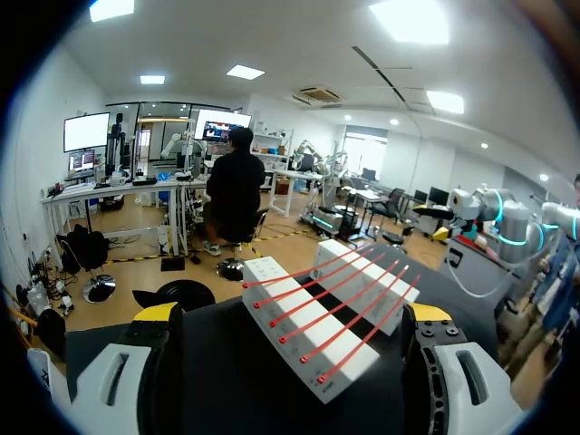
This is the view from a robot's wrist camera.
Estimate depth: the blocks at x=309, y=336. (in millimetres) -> 220
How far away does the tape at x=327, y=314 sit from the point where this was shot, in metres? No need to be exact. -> 0.26
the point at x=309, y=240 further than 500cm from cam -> no
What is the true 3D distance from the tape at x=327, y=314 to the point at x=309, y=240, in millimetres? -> 2394
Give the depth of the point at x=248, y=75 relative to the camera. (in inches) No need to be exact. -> 112
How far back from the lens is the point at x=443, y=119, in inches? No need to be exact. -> 93
